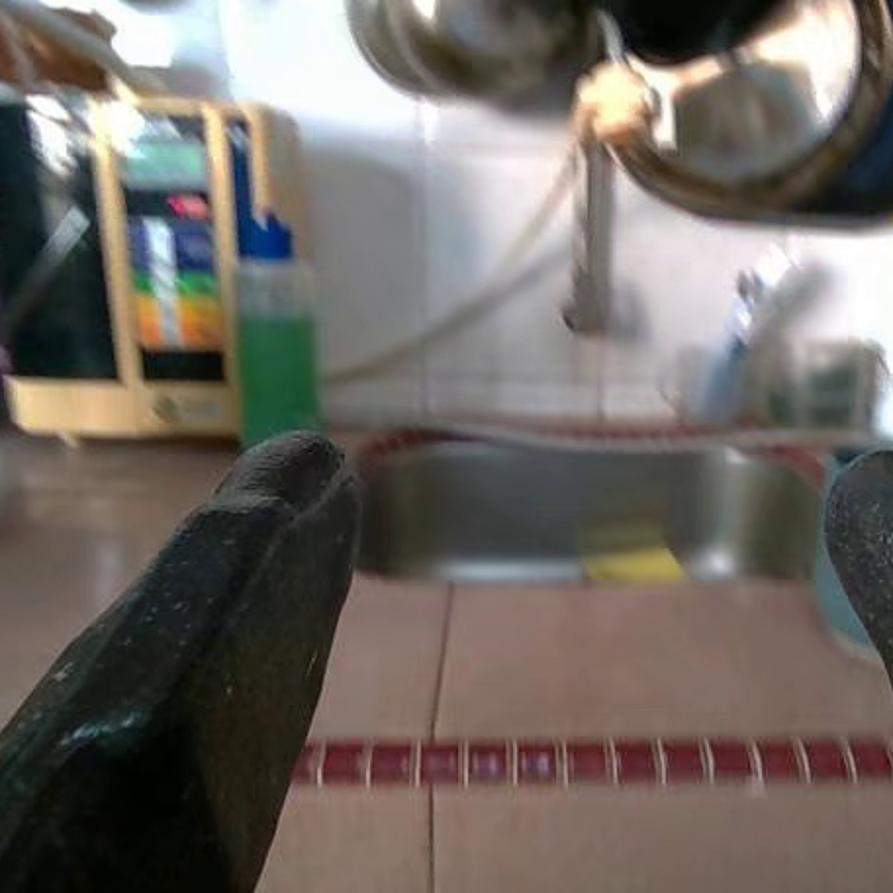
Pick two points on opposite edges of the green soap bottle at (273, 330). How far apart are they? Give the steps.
Actual size ≈ 5.2 cm
Edges: (239, 332), (313, 329)
Size in the image = √((313 − 239)² + (332 − 329)²) = 74 px
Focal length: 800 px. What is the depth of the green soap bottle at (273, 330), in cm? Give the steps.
Depth = focal length × actual size ÷ size in the image = 800 × 5.2 ÷ 74 = 56.2 cm
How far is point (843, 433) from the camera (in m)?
0.77
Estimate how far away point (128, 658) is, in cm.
6.0
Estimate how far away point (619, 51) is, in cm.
62.2
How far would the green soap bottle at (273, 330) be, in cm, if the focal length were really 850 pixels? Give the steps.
Depth = focal length × actual size ÷ size in the image = 850 × 5.2 ÷ 74 = 59.7 cm
